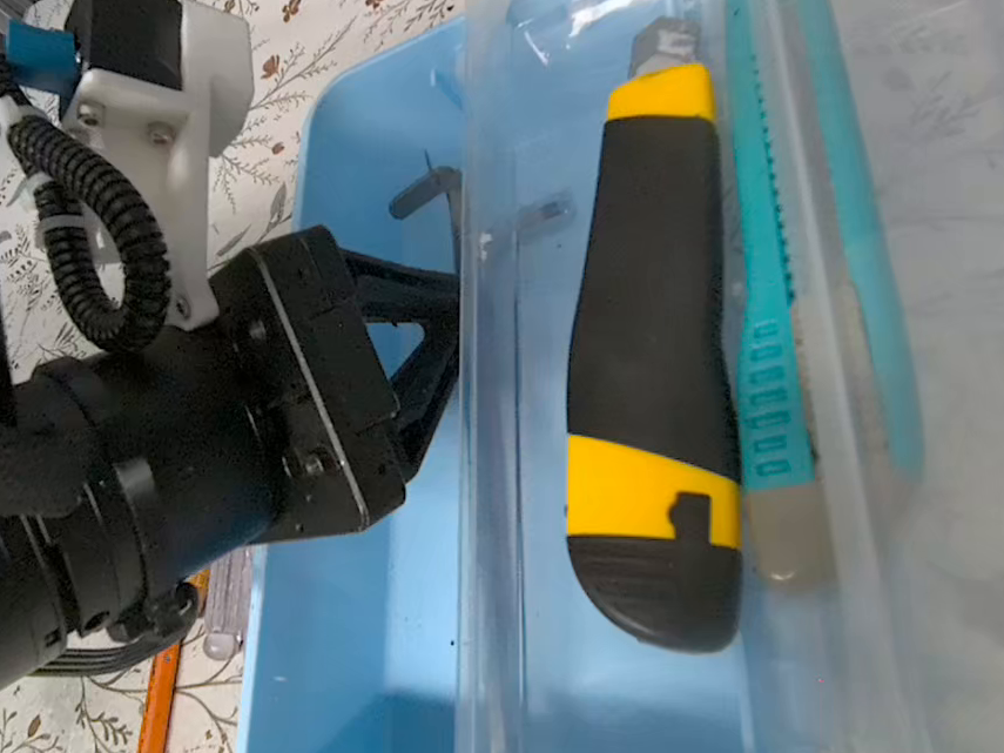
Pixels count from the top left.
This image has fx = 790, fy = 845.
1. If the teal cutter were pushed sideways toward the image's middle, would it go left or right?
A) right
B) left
B)
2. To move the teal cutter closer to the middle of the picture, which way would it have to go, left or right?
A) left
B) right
A)
